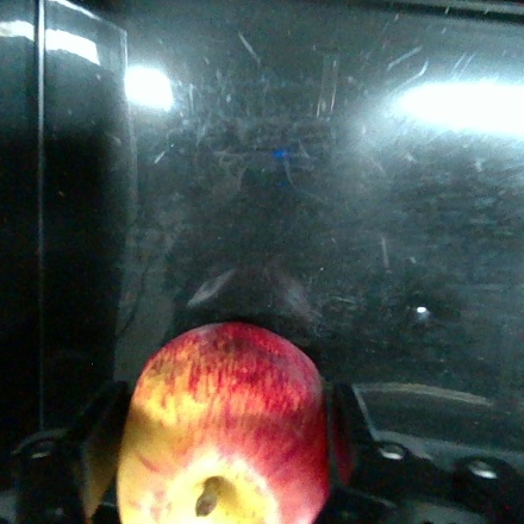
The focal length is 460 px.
Need depth of the apple from the camera. No need to be exact.
Around 118 mm.

